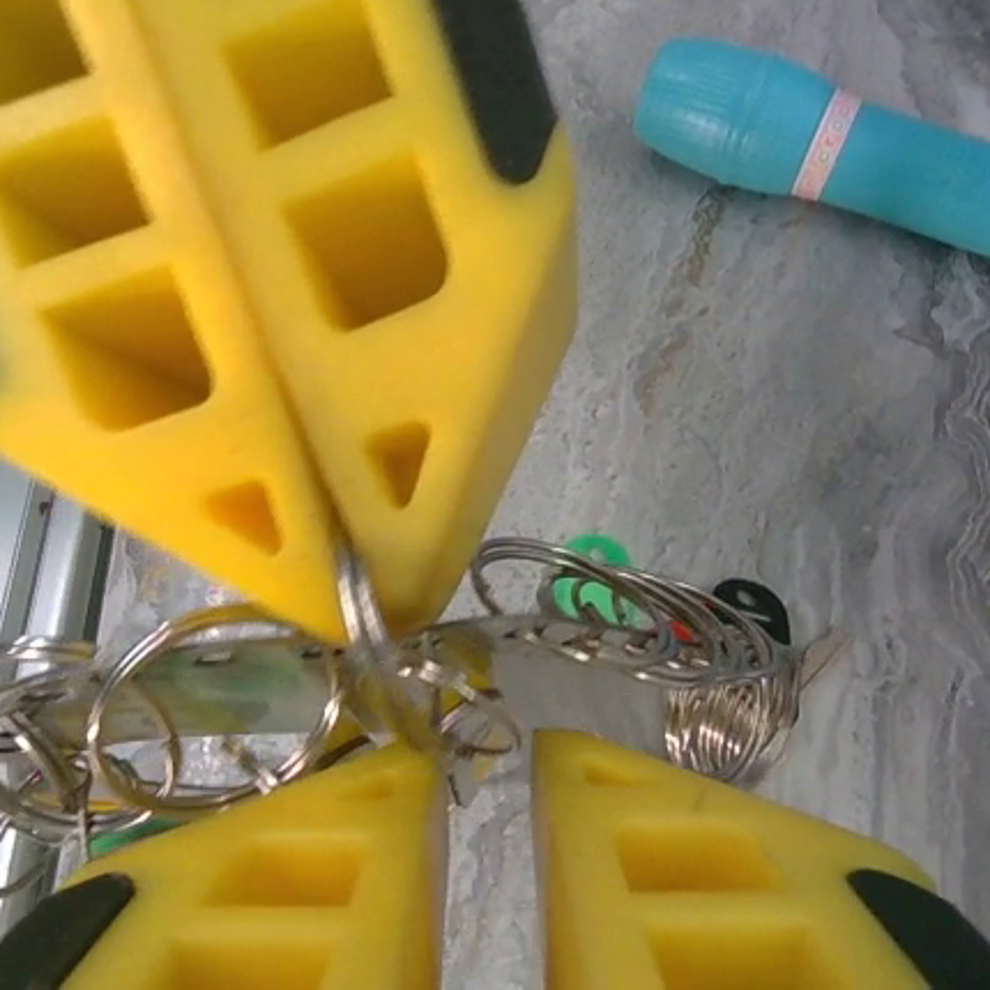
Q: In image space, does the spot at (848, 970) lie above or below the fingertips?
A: Below
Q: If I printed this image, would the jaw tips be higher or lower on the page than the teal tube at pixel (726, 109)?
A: Lower
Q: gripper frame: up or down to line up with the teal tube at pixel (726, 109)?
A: Up
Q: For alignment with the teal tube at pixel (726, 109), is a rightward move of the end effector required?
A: Yes
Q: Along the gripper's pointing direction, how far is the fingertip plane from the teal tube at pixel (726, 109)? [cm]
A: Roughly 24.9 centimetres
